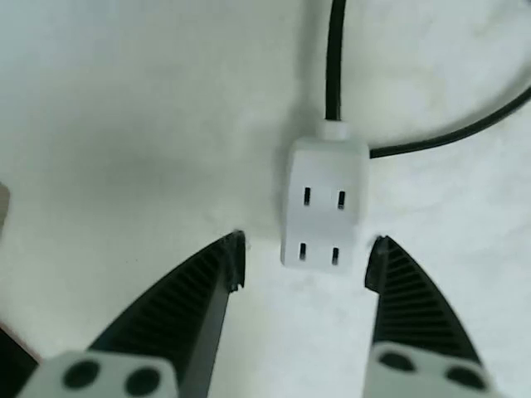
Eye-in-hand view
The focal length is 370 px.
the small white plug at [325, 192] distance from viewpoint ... 13.3 cm.
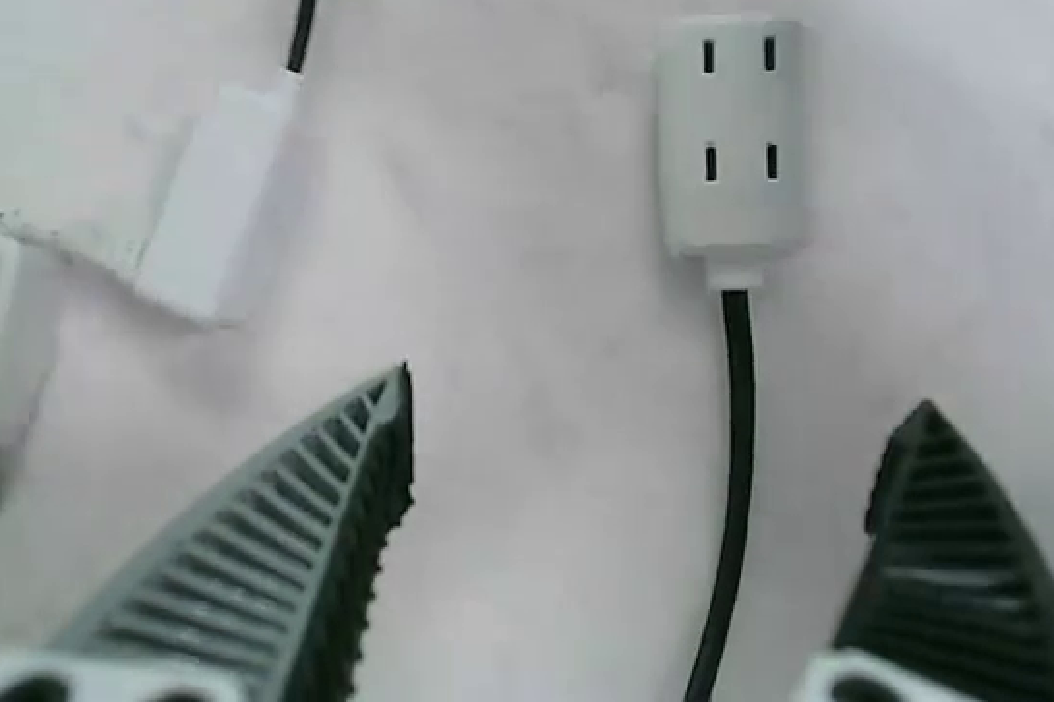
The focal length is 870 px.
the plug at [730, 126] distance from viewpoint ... 19.0 cm.
